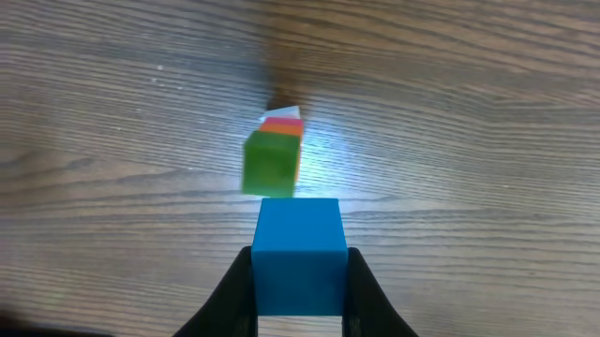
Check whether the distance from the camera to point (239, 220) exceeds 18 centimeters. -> Yep.
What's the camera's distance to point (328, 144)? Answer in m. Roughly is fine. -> 0.24
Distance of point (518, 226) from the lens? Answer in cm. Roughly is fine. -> 26
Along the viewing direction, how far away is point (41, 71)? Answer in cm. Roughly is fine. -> 23
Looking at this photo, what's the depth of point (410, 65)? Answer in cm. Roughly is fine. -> 22
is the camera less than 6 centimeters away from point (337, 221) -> Nope.
